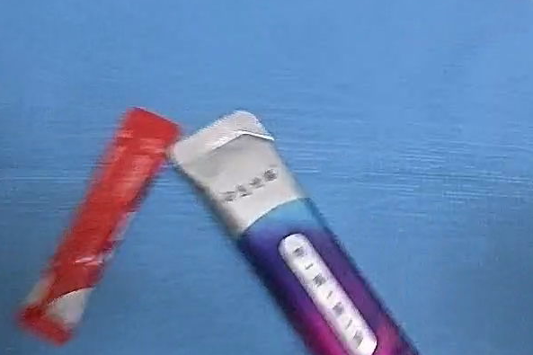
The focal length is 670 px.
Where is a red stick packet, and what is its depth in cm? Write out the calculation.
Pixel: (137, 154)
Endpoints: (39, 334), (157, 115)
Apparent span = sqrt((157 - 39)**2 + (334 - 115)**2) = 249 px
Physical span ~ 10.3 cm
Depth = focal length * physical span / apparent span = 670 * 10.3 / 249 = 27.7 cm
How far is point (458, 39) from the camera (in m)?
0.299
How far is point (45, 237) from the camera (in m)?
0.261
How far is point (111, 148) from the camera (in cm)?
27.1
